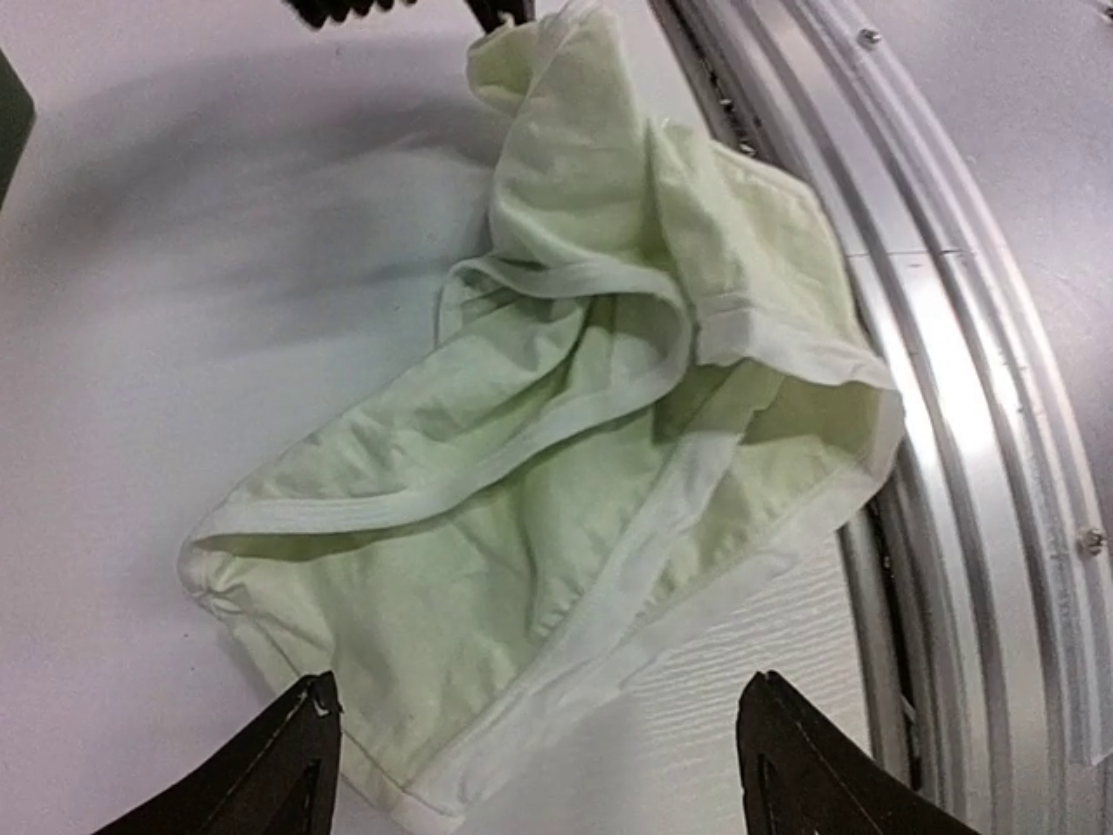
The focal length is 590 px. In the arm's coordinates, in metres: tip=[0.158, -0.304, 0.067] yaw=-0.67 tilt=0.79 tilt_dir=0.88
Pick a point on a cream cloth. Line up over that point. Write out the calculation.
Cream cloth: pixel (797, 467)
Spot straight below the gripper: (536, 676)
Gap right in the image ≈ 0.079 m
Gap up in the image ≈ 0.058 m
Image right, in the arm's axes = (cos(yaw), sin(yaw)) = (cos(-0.67), sin(-0.67)) = (0.784, -0.621)
Image up, in the arm's axes = (-sin(yaw), cos(yaw)) = (0.621, 0.784)
Move = gap right · image right + gap up · image up = 0.079 · (0.784, -0.621) + 0.058 · (0.621, 0.784) = (0.098, -0.004) m
New position = tip + move = (0.158, -0.304) + (0.098, -0.004) = (0.256, -0.308) m
Distance to move = √(0.098² + (-0.004)²) = 0.098 m
Lined up to begin with (within 0.02 m)? 0.098 ≥ 0.02, so no
